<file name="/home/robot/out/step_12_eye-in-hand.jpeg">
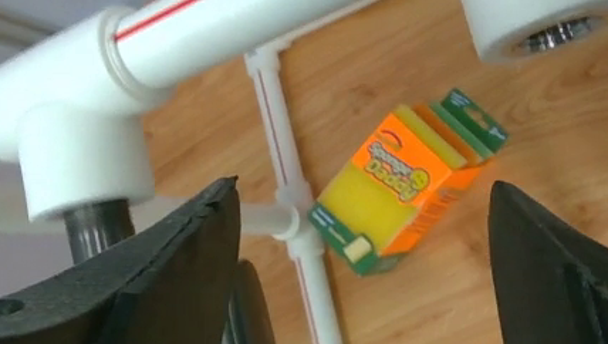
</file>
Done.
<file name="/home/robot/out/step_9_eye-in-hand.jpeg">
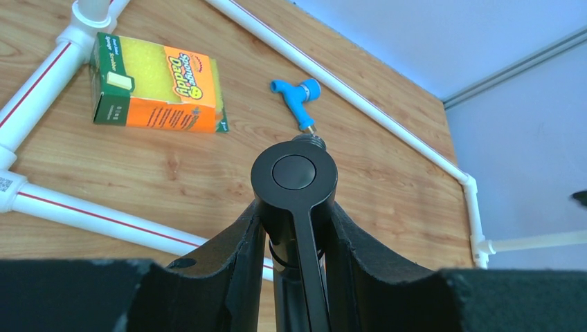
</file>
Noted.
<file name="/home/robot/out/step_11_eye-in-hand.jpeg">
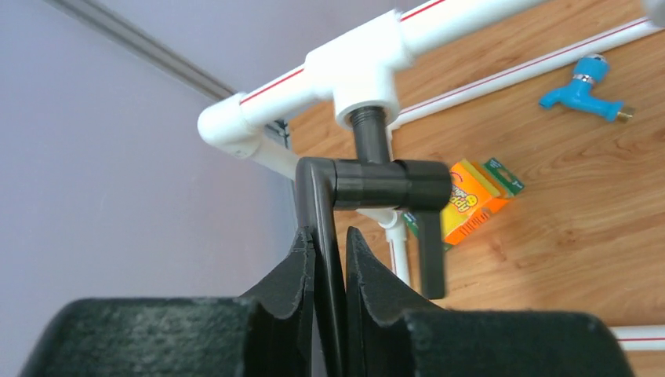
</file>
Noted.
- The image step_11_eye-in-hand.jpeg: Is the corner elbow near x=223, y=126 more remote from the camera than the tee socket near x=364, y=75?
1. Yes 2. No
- 1
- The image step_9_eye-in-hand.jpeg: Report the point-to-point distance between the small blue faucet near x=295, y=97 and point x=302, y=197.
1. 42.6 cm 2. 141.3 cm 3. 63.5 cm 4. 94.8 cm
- 1
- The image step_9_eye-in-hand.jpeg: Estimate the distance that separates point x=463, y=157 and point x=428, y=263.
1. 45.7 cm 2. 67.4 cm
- 1
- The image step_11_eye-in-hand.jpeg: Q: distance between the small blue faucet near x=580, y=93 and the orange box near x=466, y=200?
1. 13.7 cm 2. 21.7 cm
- 2
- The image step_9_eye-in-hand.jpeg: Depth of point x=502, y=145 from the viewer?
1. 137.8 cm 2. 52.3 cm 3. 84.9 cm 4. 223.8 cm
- 3
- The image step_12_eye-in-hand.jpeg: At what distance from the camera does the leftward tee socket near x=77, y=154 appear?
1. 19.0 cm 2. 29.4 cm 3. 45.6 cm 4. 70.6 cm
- 1
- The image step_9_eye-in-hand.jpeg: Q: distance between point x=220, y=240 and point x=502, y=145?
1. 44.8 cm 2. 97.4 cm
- 2
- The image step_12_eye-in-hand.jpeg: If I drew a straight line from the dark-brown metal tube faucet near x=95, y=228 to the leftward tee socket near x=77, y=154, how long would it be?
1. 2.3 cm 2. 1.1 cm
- 1
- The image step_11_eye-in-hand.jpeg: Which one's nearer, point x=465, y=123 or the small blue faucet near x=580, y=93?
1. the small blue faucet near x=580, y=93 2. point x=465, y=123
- 1
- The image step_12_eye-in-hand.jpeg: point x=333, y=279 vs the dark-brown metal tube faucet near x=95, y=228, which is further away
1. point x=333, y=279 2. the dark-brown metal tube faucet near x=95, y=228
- 1
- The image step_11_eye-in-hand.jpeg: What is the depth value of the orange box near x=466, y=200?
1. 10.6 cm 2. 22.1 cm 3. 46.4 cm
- 3
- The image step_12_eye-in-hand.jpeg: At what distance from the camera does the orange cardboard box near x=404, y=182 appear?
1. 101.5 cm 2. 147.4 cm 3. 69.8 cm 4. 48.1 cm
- 4
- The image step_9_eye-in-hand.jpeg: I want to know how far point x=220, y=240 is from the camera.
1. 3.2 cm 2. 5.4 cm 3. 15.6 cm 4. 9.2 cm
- 4
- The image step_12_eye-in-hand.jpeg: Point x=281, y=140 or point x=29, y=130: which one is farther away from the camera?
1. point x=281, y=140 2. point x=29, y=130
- 1
